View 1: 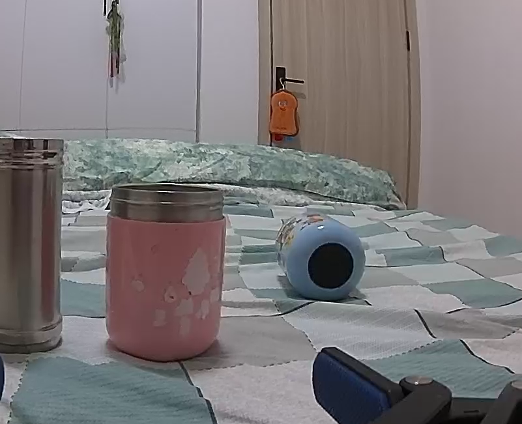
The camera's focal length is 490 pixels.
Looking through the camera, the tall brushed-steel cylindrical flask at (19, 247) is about 29 cm away.
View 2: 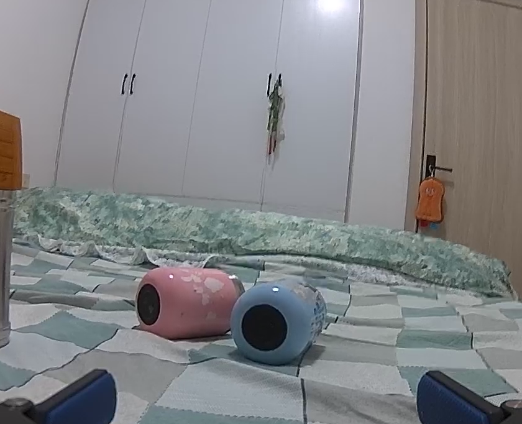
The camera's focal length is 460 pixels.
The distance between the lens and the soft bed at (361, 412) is 29 cm.
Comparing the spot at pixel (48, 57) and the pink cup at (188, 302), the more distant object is the spot at pixel (48, 57).
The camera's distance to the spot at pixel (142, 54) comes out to 260 cm.
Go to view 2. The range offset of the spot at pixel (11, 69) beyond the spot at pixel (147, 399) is 184 cm.
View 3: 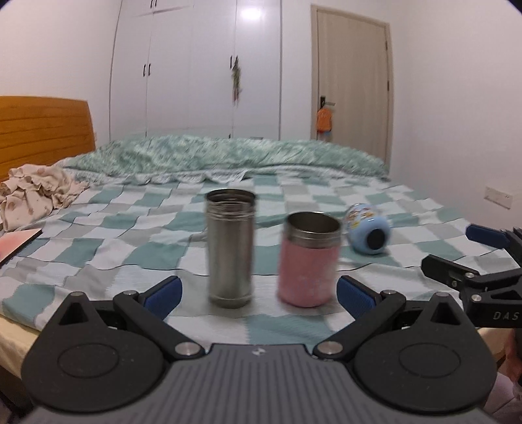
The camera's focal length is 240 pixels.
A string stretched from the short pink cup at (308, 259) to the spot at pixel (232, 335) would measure 13 cm.
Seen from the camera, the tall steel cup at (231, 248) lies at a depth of 28 cm.
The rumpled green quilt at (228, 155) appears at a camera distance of 113 cm.
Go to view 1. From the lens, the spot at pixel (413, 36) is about 258 cm away.
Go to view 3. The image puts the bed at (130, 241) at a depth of 46 cm.
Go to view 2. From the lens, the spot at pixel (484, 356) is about 47 cm away.
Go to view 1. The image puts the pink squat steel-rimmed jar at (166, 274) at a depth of 30 cm.
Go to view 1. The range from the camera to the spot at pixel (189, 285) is 30 cm.
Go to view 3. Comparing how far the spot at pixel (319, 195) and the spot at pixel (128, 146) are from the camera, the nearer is the spot at pixel (319, 195).
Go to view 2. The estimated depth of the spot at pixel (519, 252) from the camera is 217 cm.
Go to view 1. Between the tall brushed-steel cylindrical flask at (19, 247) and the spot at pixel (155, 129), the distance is 209 cm.
